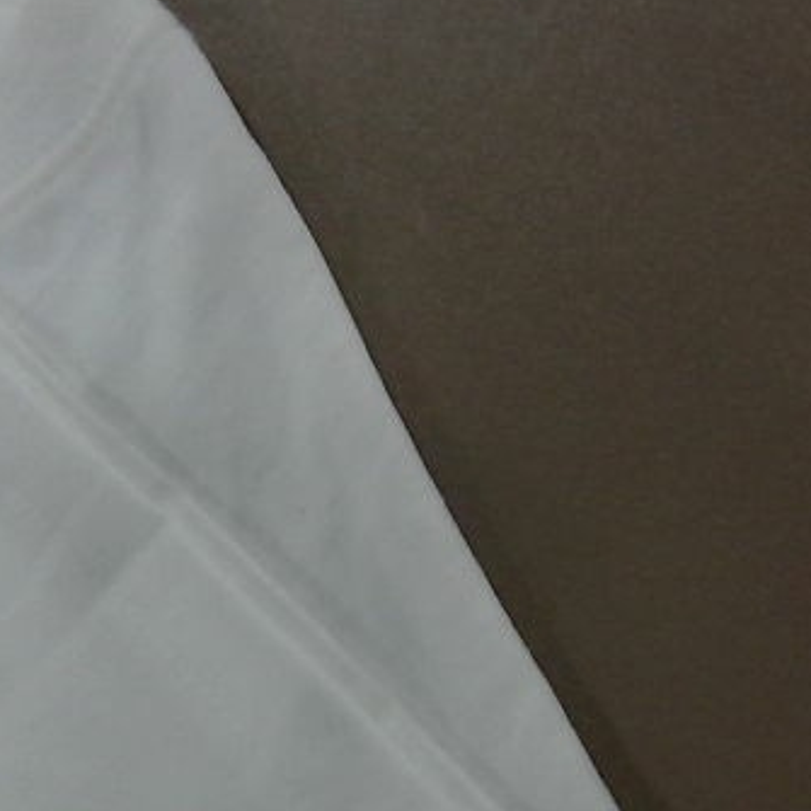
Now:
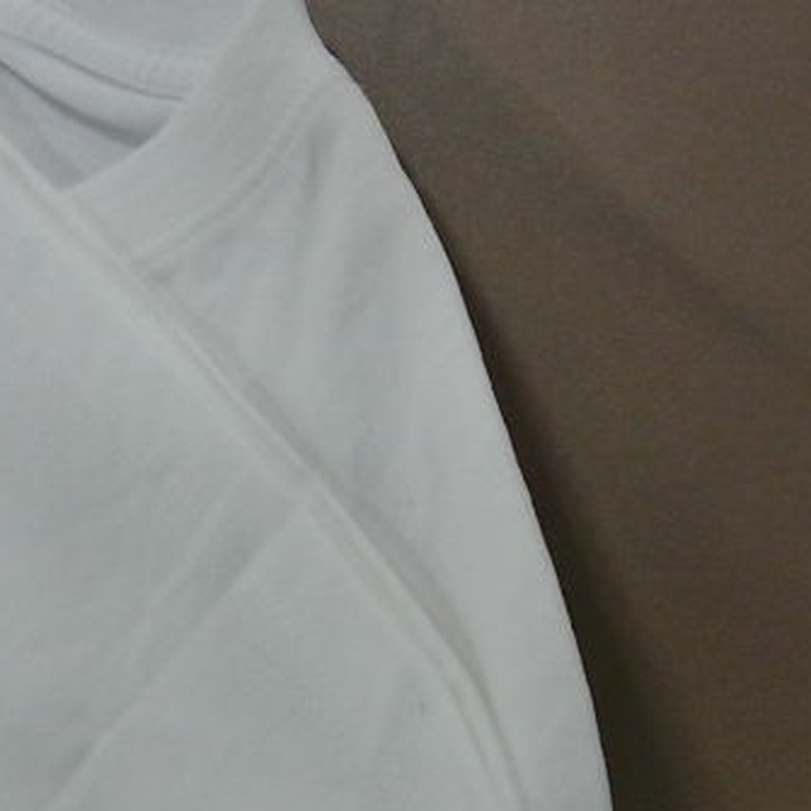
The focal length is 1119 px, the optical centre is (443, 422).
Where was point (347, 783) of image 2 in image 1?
out of view
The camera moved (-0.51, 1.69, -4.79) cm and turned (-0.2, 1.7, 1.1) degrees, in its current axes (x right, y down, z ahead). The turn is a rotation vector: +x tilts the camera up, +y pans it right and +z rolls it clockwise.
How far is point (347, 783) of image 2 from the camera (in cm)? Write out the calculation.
In image 1: out of view, so can't triangulate
Estimated depth ≈ 19.6 cm
